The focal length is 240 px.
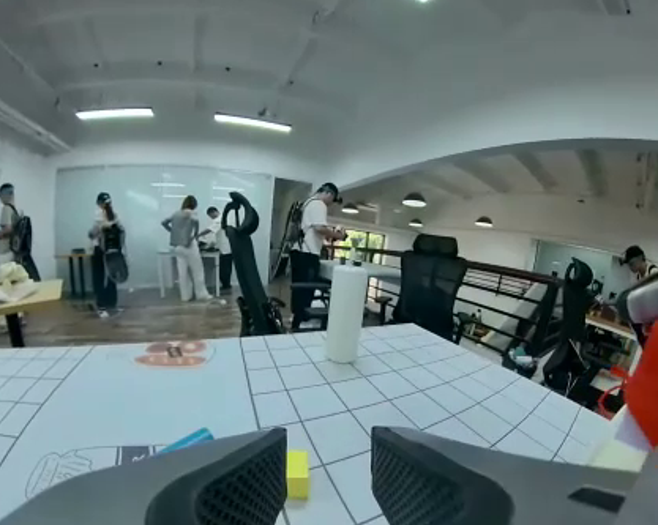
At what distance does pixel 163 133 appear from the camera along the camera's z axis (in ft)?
12.98

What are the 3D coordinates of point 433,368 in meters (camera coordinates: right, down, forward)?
(0.207, 0.201, 0.411)

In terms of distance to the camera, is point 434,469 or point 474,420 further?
point 474,420

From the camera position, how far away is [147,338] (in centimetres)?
200.7

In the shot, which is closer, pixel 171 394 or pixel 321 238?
pixel 171 394

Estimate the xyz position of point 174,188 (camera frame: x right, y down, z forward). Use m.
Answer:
(-2.956, -1.543, 4.190)

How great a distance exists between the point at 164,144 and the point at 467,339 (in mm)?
5894

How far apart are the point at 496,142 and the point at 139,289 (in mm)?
5870

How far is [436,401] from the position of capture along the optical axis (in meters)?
0.30

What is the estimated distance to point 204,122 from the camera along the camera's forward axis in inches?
167.29

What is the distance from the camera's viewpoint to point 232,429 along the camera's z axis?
213 millimetres

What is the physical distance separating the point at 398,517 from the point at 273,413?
0.24 metres

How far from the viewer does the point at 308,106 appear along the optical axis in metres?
4.33

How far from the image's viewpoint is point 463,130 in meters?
2.38

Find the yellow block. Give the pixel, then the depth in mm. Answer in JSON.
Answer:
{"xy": [297, 473], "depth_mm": 141}

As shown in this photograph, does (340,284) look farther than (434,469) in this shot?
Yes

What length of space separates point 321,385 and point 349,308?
139mm

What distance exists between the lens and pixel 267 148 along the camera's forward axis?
4.84 meters
